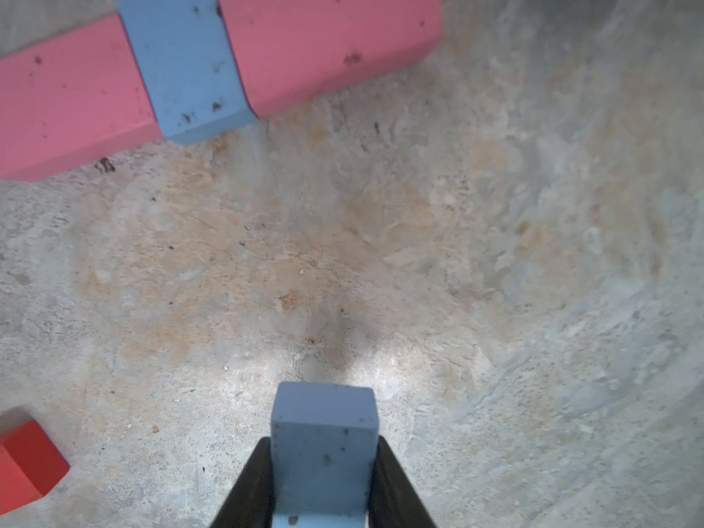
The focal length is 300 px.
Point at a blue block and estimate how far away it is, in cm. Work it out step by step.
Pixel: (324, 438)
Edges: (271, 454), (375, 457)
Span in the image = sqrt((375 - 271)^2 + (457 - 454)^2) = 104 px
Physical span ≈ 2.7 cm
Distance from the camera = focal length * physical span / span in the image = 300 * 2.7 / 104 = 7.8 cm
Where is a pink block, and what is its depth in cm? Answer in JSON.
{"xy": [54, 107], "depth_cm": 9.4}
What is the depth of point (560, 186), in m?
0.11
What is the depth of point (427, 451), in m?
0.14
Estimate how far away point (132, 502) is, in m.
0.15
